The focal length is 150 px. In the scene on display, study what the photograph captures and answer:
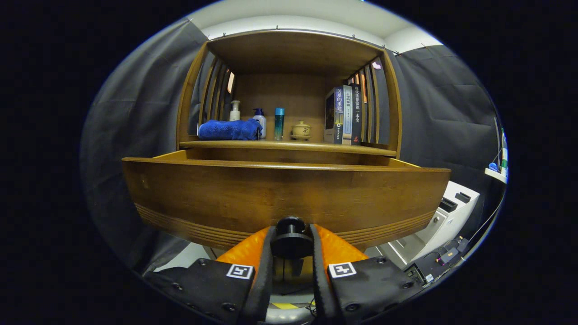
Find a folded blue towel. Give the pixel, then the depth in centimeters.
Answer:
(229, 129), 35.0 centimeters

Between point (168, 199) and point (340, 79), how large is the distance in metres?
0.814

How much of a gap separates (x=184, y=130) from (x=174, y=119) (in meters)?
0.756

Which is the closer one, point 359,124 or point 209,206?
point 209,206

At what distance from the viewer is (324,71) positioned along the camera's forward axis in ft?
1.685

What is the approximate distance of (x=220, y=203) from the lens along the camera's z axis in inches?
5.30

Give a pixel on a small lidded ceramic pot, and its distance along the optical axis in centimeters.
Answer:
(301, 130), 56.2 centimeters

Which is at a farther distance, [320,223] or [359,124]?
[359,124]

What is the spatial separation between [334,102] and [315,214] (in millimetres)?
480

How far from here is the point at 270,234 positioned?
0.120 meters

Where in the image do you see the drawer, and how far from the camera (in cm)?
[271, 198], 13.6 cm

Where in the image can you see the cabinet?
[289, 49]

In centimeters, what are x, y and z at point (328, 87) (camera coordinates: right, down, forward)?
(17.3, -44.8, 59.6)

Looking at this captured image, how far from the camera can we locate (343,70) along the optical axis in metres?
0.479

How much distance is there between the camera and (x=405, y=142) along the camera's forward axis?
3.194 feet

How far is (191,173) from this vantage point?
0.410 ft

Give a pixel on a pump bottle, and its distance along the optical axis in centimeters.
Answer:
(235, 110), 54.7 centimeters

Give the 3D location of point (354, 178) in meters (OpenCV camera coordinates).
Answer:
(0.061, 0.011, 0.137)

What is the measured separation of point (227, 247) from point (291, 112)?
0.630 metres

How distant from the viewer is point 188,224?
0.139 meters

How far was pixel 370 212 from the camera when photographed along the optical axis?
0.487ft

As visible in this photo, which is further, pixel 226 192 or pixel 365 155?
pixel 365 155
